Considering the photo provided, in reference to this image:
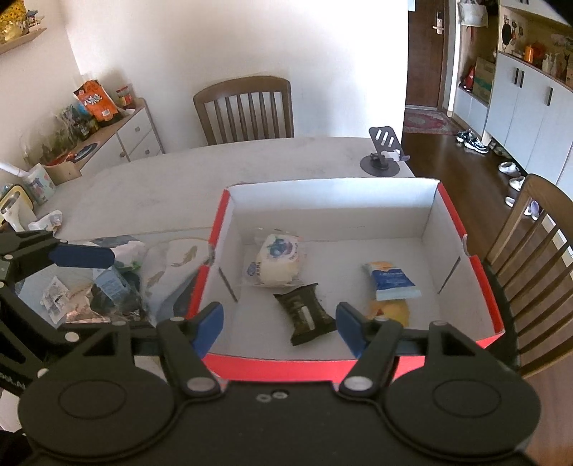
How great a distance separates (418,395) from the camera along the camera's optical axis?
0.048 m

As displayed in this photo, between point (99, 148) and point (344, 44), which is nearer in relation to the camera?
point (99, 148)

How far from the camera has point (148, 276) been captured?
1.279 ft

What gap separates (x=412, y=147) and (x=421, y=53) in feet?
4.134

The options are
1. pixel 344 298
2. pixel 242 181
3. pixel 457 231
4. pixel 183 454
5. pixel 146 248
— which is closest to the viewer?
pixel 183 454

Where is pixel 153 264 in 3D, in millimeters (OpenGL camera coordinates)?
(-211, -33, -405)

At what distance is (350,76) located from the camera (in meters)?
1.010

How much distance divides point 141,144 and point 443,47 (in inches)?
117.42

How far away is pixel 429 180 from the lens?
0.951 ft

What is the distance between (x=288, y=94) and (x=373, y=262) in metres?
0.967

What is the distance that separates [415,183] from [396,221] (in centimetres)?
6.7

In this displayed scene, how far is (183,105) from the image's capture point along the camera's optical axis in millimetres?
1135

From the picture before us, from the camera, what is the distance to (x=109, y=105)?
0.900 meters

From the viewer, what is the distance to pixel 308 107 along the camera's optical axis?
1.148 m

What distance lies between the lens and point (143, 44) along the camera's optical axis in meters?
0.856

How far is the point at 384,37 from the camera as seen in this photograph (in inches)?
32.92

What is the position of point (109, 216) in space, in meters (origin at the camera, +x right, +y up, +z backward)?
(-0.389, 0.063, -0.515)

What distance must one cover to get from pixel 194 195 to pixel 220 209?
0.235 meters

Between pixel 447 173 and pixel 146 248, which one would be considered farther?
pixel 447 173

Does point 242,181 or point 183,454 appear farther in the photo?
point 242,181

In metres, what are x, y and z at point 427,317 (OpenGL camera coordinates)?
(0.182, -0.090, -0.287)

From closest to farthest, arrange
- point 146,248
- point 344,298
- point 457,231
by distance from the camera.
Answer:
point 457,231, point 344,298, point 146,248

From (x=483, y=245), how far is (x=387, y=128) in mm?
1257
